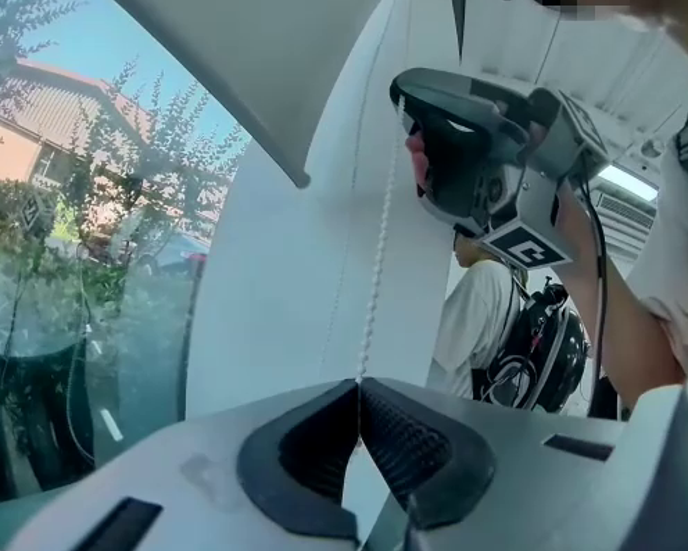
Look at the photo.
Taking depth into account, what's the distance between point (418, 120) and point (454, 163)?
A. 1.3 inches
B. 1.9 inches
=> B.
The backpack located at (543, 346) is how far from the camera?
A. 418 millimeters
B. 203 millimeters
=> A.
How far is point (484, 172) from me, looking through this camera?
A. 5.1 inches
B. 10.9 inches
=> A.
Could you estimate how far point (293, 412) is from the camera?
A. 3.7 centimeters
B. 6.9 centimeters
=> B.
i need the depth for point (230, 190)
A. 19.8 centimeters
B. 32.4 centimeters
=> B.
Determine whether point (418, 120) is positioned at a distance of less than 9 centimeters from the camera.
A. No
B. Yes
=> A.
